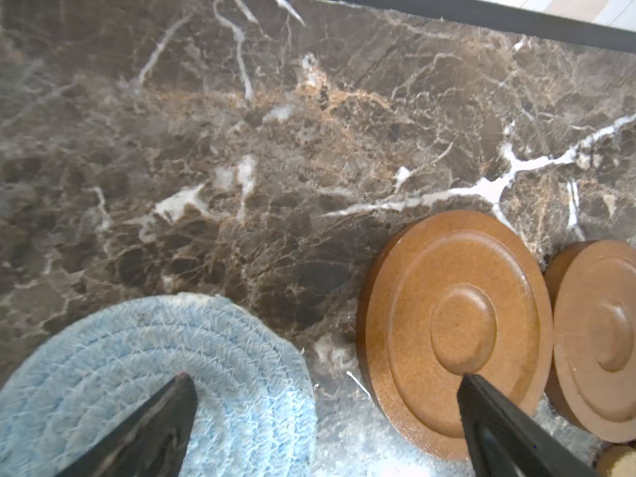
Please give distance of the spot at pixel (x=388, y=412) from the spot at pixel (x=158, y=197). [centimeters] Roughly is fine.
about 13 cm

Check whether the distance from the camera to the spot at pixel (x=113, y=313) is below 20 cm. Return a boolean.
true

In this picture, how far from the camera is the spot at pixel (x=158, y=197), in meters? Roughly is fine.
about 0.11 m

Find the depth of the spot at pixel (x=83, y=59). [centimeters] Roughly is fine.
about 11 cm

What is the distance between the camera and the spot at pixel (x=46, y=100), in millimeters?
about 102 mm

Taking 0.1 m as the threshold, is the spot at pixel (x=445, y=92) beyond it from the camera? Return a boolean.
true

